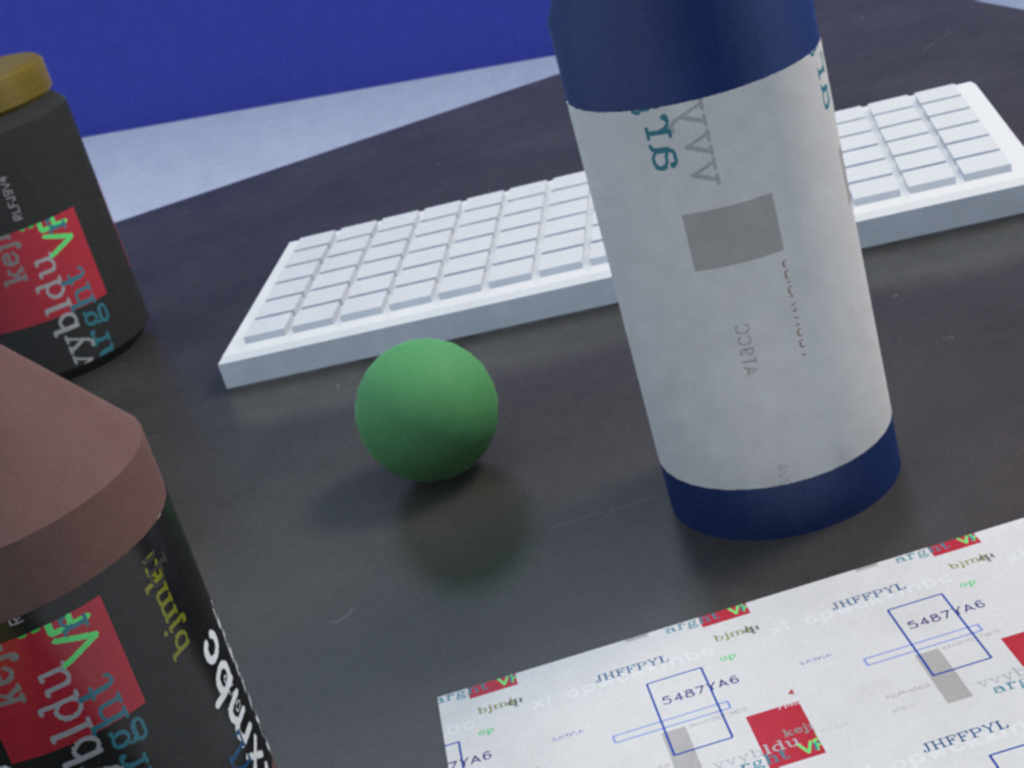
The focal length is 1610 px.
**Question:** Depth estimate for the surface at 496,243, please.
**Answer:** The scene depth at the surface at 496,243 is 63.2 cm.

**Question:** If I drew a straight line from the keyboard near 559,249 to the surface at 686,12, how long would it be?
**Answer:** From the keyboard near 559,249 to the surface at 686,12 it is 25.0 cm.

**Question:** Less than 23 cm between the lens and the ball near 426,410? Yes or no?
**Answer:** No.

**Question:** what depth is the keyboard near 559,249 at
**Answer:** The distance from the camera to the keyboard near 559,249 comes out to 59.7 cm.

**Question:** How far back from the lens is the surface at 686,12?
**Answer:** Looking through the camera, the surface at 686,12 is about 35.0 cm away.

